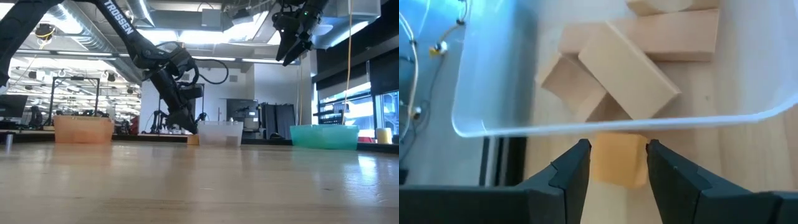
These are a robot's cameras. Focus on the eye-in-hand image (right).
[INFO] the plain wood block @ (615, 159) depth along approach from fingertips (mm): 10
